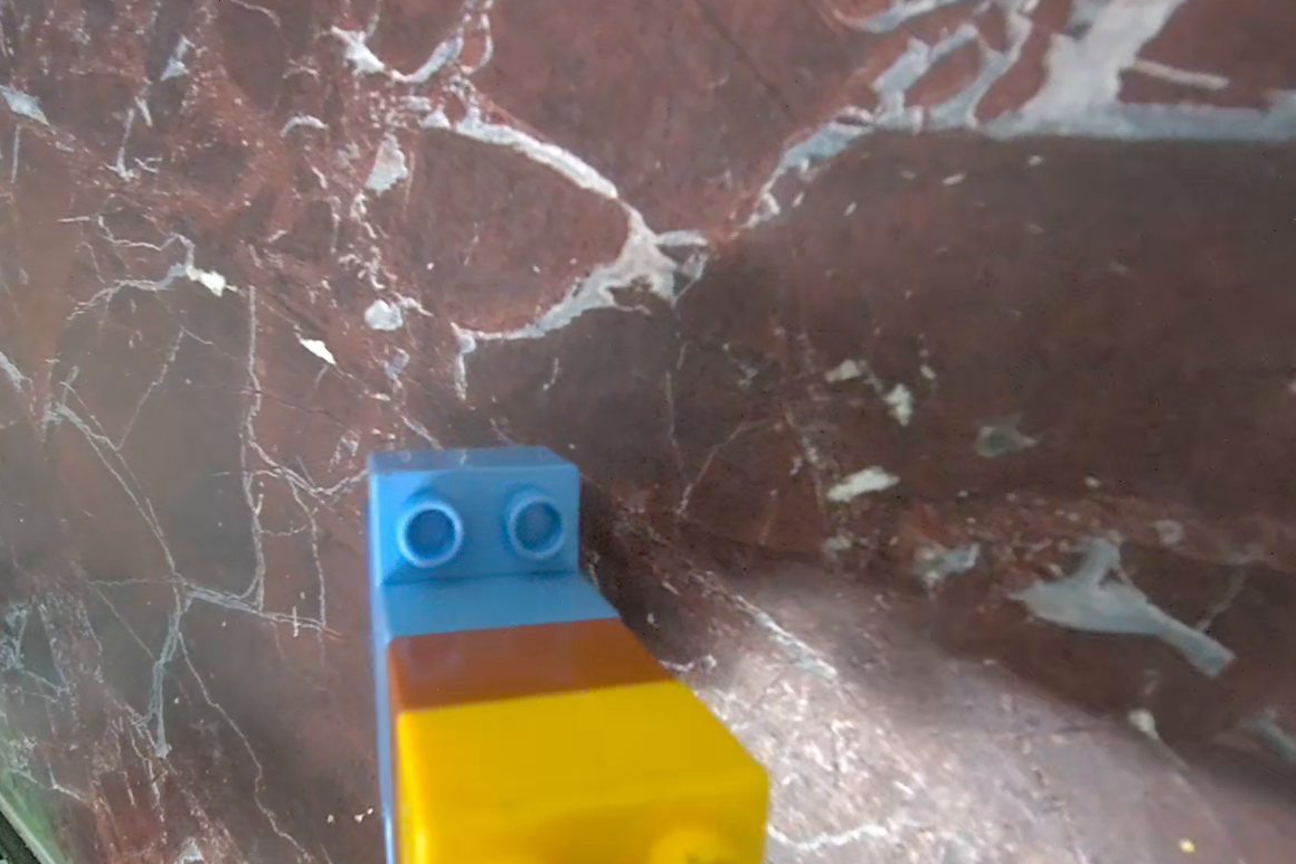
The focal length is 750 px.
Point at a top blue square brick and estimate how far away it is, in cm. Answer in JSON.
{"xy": [471, 511], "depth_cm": 11.1}
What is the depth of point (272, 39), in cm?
19.2
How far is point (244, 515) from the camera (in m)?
0.239
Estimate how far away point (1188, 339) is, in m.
0.100
